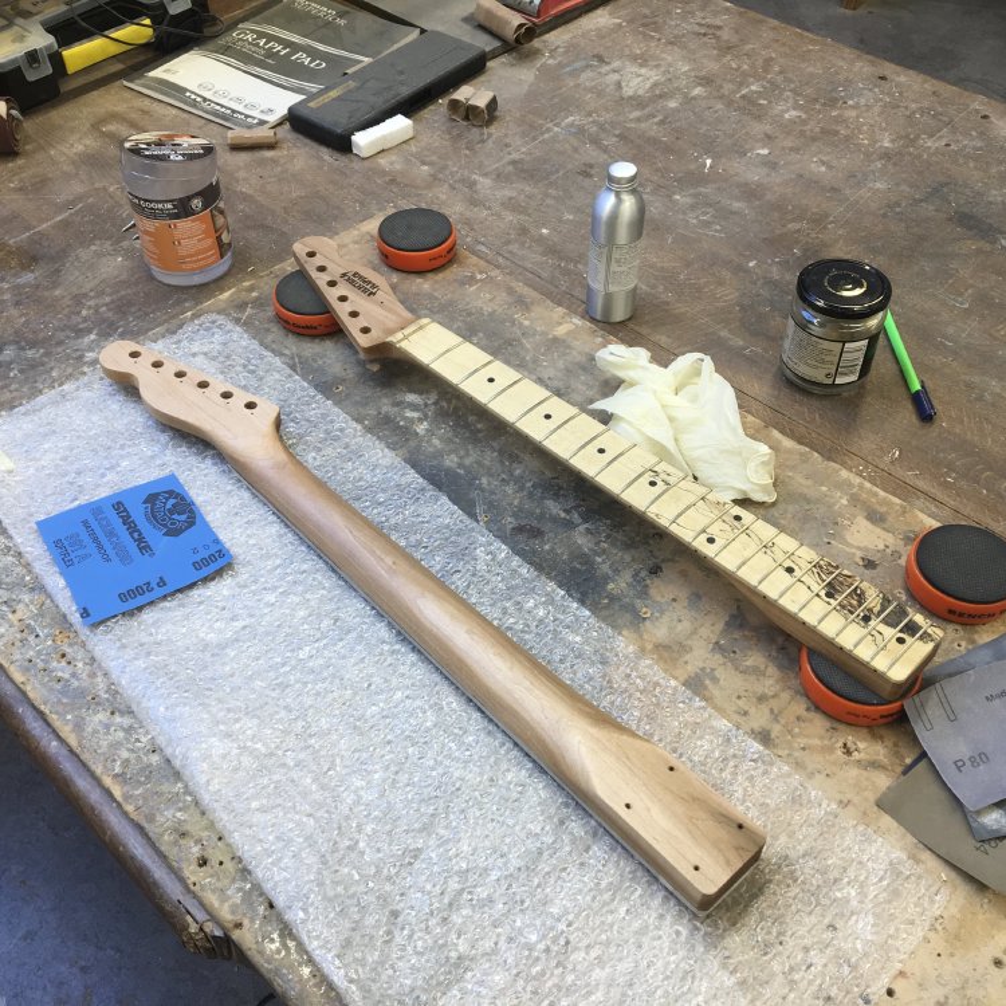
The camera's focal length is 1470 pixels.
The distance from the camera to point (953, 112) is 155 cm.
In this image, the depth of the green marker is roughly 124 cm.
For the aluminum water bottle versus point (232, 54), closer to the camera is the aluminum water bottle.
